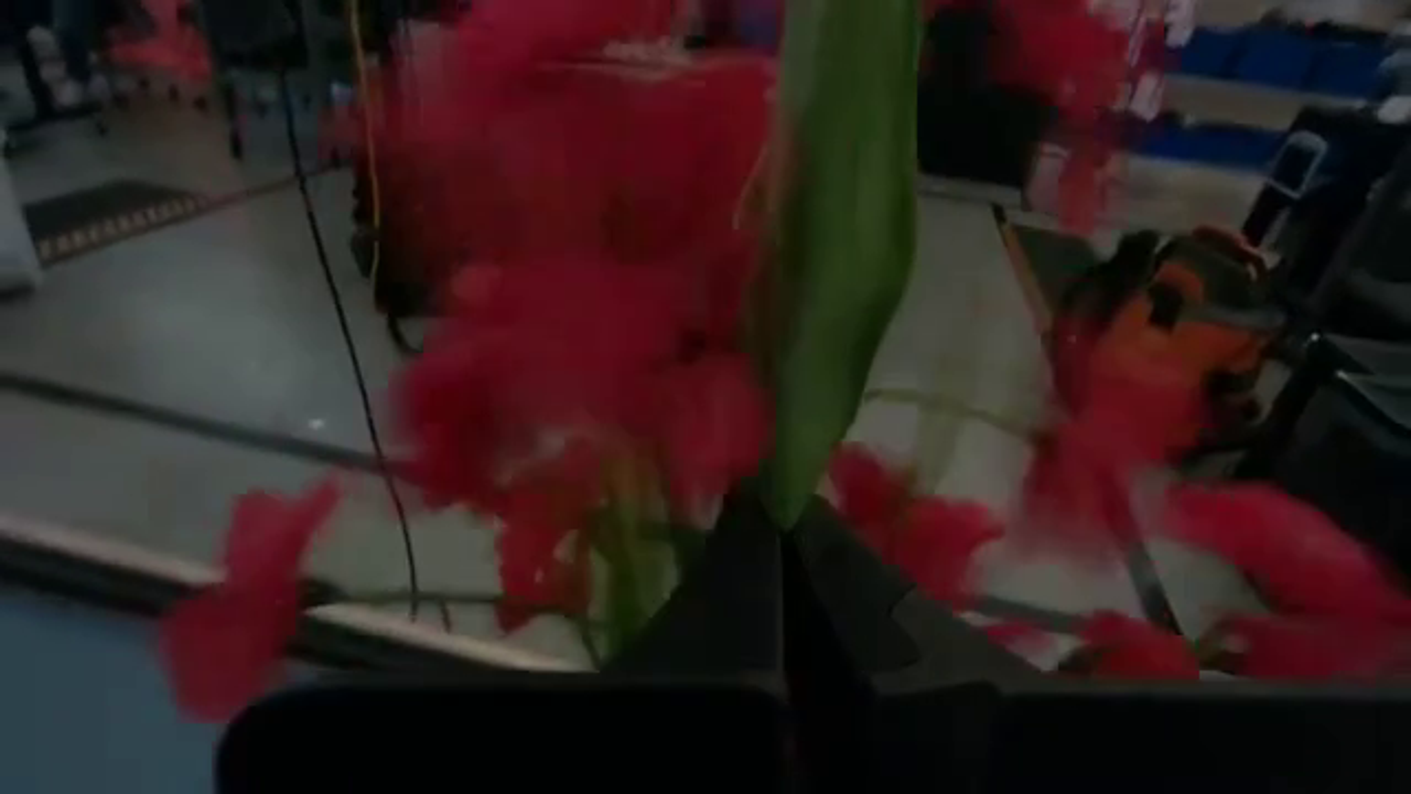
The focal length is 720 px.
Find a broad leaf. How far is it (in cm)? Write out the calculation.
Position in the image: (827, 263)
Endpoints: (780, 262), (912, 266)
Size in the image = √((912 − 780)² + (266 − 262)²) = 132 px
True size ≈ 1.8 cm
Depth = focal length × true size ÷ size in the image = 720 × 1.8 ÷ 132 = 9.8 cm
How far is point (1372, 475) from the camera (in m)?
1.622
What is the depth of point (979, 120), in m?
4.750
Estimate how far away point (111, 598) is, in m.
0.403
